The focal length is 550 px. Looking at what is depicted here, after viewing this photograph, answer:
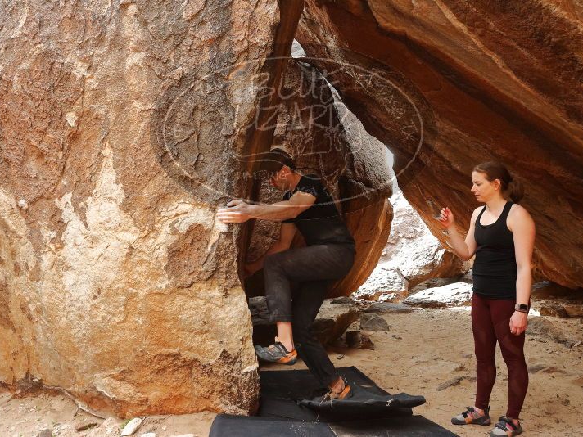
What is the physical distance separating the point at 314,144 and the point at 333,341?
2.09m

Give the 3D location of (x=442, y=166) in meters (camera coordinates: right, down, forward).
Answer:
(1.57, -0.54, 5.65)

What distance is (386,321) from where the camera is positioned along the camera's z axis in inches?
223

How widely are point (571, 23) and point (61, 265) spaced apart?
2.94m

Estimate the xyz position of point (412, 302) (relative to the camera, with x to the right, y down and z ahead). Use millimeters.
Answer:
(1622, 1127, 7325)

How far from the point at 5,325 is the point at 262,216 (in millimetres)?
1800

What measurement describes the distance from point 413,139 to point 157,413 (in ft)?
12.4

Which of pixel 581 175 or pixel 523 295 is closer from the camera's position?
pixel 523 295

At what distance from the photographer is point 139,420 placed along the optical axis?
2892 mm

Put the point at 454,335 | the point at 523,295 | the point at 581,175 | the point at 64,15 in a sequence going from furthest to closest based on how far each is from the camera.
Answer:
the point at 454,335 > the point at 581,175 > the point at 64,15 > the point at 523,295

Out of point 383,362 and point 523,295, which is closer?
point 523,295

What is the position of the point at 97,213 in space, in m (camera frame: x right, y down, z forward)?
(-1.06, -0.03, 2.98)

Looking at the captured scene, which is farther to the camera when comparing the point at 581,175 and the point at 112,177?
the point at 581,175

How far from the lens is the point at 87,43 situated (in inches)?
120

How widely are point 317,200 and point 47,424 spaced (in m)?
1.96

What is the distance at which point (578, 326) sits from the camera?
5.13m

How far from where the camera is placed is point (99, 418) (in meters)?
3.00

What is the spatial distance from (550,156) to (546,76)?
1.21 m

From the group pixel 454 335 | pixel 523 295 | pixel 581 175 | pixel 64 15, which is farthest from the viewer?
pixel 454 335

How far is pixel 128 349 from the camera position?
115 inches

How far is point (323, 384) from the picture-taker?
3122 mm

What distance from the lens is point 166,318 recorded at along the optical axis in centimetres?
291

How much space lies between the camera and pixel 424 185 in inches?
259
